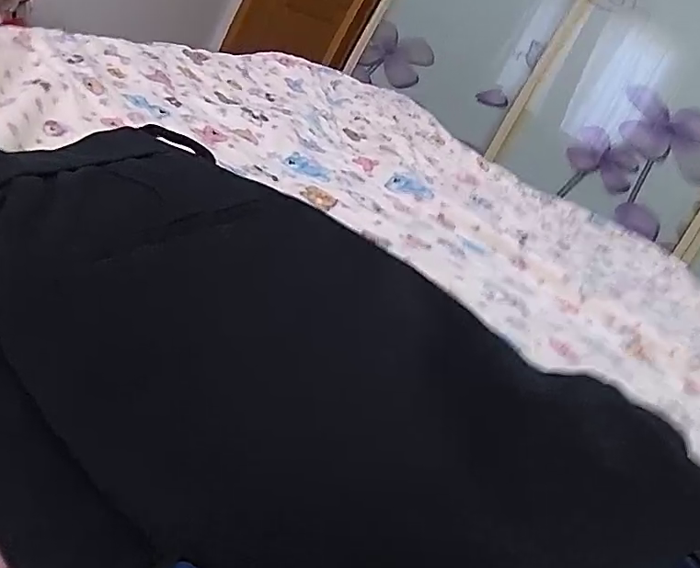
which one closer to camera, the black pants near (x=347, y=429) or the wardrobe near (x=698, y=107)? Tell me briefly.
The black pants, it seems.

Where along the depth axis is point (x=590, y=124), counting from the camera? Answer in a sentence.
It's about 201 cm away.

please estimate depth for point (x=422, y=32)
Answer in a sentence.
It's 220 cm away.

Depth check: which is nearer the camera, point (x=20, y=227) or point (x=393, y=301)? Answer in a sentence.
Point (x=20, y=227) is nearer the lens.

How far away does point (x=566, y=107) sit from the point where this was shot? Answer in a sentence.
The camera is 203 cm from point (x=566, y=107).

